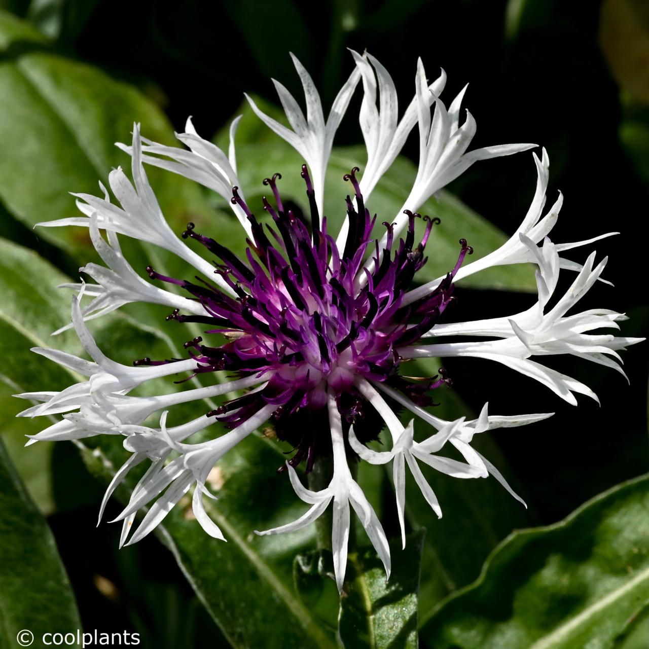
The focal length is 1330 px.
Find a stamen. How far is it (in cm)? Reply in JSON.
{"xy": [312, 207], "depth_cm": 12.2}
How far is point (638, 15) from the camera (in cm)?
15.8
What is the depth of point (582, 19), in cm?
17.5
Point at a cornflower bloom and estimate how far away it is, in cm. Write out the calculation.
Pixel: (313, 315)
Opposite edges: (22, 397), (585, 243)
Span in the image = √((585 - 22)² + (397 - 243)²) = 584 px
Actual span ≈ 5.0 cm
Distance = focal length × actual span / span in the image = 1330 × 5.0 / 584 = 11.4 cm
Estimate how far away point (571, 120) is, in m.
0.17
